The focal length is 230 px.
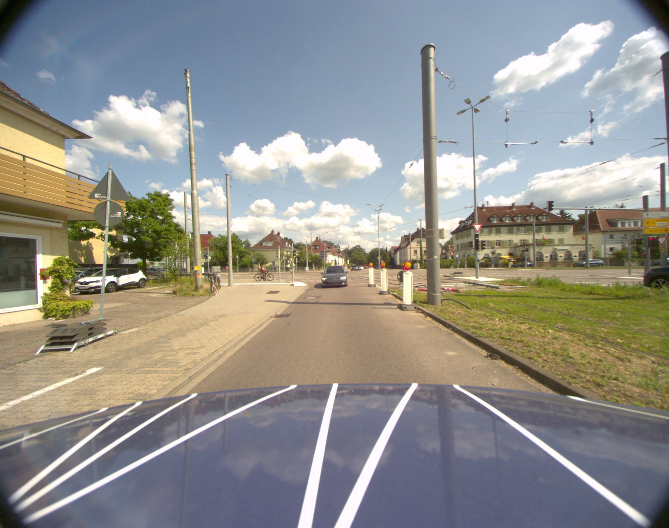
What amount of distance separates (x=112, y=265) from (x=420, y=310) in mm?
26544

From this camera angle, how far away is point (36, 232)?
724 centimetres

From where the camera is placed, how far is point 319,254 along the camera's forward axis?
67.8 metres

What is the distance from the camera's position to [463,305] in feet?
28.9

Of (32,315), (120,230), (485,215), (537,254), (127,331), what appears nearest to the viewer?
(127,331)

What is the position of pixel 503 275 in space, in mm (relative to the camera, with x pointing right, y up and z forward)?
(16894, -881, 23724)

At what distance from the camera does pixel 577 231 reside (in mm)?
60850

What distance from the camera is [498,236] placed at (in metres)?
56.9

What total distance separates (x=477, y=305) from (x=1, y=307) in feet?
48.3

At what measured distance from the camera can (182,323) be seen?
7073mm

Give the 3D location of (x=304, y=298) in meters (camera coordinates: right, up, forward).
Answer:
(-1.61, -1.63, 12.12)

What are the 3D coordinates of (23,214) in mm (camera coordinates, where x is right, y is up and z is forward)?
(-9223, 1552, 6943)

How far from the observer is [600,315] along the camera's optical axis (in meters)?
6.94

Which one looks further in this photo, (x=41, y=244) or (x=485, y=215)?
(x=485, y=215)

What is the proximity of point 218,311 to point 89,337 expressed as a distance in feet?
13.7

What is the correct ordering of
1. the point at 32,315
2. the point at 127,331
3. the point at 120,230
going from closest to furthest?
the point at 127,331, the point at 32,315, the point at 120,230

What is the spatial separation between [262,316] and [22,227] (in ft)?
23.4

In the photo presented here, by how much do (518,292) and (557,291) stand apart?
5.54 feet

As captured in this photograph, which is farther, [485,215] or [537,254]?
[485,215]

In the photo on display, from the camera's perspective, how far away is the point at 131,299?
41.6 ft

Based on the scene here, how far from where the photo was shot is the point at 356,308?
8.61 m

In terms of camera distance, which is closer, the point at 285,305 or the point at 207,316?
the point at 207,316

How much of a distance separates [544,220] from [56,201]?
7756 cm
